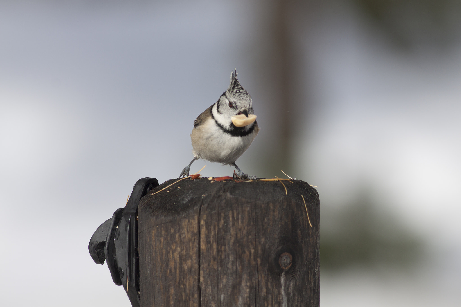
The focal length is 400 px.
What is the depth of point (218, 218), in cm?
17.1
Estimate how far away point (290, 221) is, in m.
0.175
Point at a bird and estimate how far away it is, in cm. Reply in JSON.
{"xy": [224, 128], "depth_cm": 29.4}
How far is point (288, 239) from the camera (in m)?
0.174
